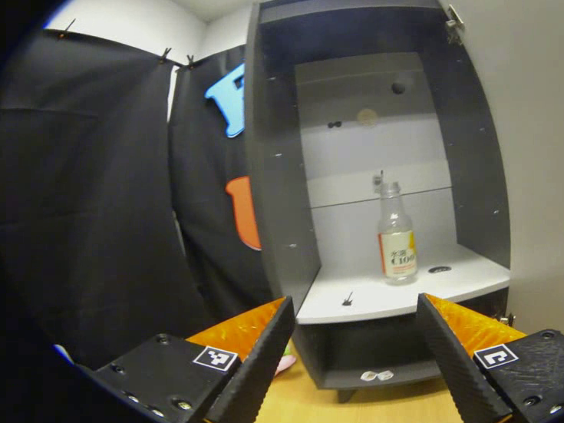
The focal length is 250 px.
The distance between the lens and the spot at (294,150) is 18.9 inches.
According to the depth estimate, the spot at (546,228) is 5.4 inches from the camera.
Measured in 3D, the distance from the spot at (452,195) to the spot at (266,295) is 27.7 inches.
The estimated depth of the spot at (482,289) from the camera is 9.0 inches.
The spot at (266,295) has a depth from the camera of 32.9 inches.
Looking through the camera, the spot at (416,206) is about 18.7 inches away.
